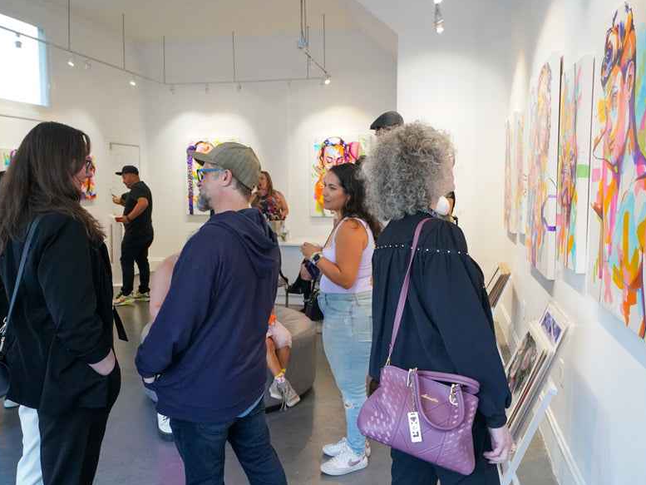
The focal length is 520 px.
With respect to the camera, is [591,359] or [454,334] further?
[591,359]

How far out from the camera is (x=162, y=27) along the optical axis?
811 centimetres

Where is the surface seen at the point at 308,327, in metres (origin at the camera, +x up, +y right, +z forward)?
(-0.68, -0.11, 4.20)

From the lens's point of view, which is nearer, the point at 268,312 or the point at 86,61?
the point at 268,312

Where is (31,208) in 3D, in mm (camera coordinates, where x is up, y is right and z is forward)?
(121, -1035, 1824)

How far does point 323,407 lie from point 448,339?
8.88 ft

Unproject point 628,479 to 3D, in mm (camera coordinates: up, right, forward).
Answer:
(-814, 1052, 1845)

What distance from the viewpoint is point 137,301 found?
752 centimetres

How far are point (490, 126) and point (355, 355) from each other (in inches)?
150

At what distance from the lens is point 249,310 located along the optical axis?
1.88 meters

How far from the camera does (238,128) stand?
29.4 feet

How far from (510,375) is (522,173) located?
1.65 m

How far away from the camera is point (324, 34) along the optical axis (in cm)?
827

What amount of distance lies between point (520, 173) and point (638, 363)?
8.43ft

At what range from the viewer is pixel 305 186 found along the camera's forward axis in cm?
875

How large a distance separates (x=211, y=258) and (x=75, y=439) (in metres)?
0.88

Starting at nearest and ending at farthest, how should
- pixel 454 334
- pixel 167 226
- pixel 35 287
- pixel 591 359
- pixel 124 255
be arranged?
1. pixel 454 334
2. pixel 35 287
3. pixel 591 359
4. pixel 124 255
5. pixel 167 226

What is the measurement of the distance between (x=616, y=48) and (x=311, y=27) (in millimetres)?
7003

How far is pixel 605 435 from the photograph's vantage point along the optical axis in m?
2.12

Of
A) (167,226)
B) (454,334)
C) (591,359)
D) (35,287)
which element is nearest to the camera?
(454,334)

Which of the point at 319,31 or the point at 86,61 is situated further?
the point at 319,31

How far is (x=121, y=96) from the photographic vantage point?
8.52m

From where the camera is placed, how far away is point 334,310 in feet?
9.18
